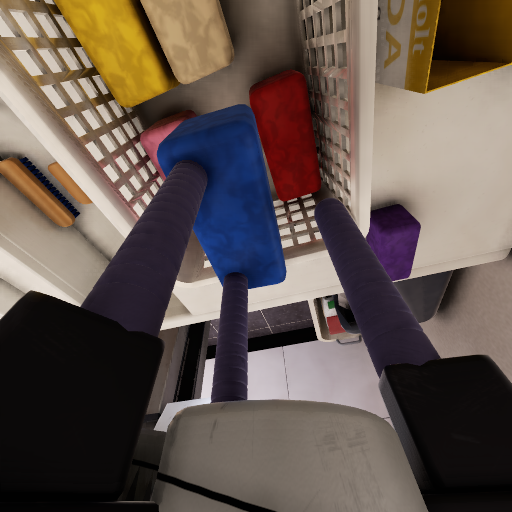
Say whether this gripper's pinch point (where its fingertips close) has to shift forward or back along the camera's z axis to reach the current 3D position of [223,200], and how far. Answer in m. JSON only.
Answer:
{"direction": "back", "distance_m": 0.020}

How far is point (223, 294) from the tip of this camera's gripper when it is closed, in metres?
0.05

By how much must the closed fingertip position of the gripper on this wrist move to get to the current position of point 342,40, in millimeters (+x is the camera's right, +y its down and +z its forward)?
(55, -112, 0)

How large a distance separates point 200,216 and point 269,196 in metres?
0.04

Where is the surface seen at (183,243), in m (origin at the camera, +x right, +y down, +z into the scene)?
(-0.022, -0.004, 0.070)

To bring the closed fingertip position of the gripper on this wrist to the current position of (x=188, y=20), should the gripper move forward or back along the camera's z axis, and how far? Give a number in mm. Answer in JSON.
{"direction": "forward", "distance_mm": 19}

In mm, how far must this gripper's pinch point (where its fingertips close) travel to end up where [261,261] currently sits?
27

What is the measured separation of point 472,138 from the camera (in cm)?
27.7

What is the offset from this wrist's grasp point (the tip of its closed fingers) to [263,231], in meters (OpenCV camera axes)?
(0.006, 0.007, -0.007)

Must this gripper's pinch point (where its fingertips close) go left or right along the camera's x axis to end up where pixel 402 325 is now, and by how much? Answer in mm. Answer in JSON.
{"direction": "right", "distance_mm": 44}

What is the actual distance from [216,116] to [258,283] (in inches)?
4.15

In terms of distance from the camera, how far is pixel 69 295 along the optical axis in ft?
1.85

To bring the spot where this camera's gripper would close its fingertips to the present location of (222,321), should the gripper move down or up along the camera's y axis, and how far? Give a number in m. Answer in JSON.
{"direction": "down", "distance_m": 0.058}

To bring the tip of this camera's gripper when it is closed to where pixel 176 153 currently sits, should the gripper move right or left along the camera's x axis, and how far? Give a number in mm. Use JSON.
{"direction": "left", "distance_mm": 34}

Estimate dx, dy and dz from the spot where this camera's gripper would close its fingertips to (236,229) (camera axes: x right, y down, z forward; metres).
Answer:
(-0.009, 0.006, -0.008)

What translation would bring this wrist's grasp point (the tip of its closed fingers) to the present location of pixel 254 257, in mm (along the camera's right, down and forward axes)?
(1, 22, 7)

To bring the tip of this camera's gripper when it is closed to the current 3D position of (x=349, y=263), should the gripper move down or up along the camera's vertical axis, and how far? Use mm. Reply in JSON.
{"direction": "down", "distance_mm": 24}

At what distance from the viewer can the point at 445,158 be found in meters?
0.29

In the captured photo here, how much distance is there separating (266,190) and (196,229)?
0.151 ft

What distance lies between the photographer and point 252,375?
1802mm
